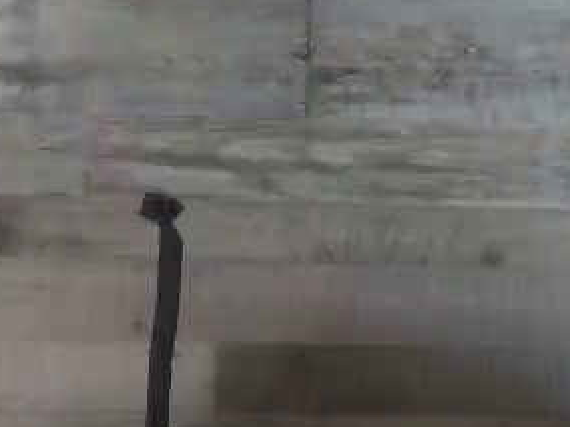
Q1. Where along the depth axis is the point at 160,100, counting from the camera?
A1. 39.0 in

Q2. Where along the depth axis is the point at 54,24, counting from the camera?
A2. 39.5 in

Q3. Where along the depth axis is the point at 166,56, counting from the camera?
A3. 39.1 in

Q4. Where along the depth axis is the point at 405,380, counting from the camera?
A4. 37.8 in

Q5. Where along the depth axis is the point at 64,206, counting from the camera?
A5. 39.1 in

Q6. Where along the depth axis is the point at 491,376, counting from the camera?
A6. 37.6 in

